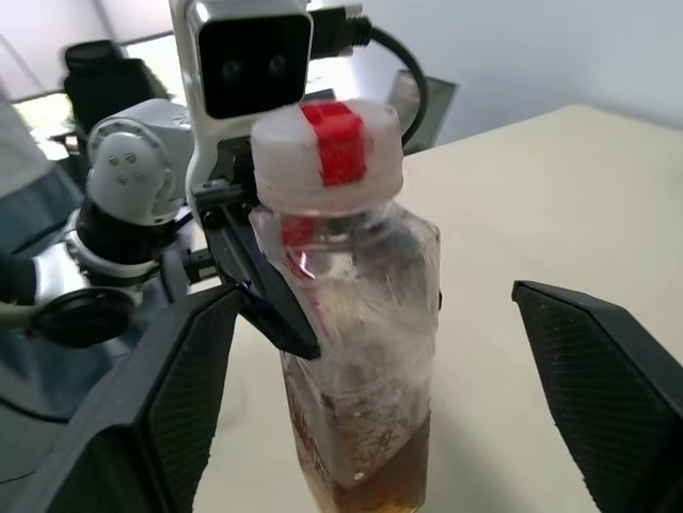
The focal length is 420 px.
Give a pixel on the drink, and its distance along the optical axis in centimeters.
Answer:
[368,482], 16.2 centimeters

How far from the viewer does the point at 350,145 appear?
0.093 meters

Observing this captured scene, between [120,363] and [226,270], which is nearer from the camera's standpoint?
[120,363]

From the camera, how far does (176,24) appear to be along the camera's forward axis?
0.143 meters

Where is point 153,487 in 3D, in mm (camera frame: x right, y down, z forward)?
(-26, 32, 59)

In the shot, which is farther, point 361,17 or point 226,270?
point 361,17

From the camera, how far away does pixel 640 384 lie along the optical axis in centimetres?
6.2

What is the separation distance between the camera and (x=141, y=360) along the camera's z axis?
65 mm

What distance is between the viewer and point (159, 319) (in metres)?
0.075

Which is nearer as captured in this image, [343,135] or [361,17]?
[343,135]

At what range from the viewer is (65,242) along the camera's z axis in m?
0.292

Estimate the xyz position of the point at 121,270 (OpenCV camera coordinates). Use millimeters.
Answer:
(-151, 9, 294)

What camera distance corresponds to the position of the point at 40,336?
0.305 meters

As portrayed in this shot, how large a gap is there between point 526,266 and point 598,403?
0.394 metres

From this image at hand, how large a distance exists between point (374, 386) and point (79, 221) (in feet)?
0.809

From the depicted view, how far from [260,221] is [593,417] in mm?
90

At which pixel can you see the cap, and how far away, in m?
(329,148), 0.092 m

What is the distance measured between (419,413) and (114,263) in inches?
9.18

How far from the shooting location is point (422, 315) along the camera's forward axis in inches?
5.15
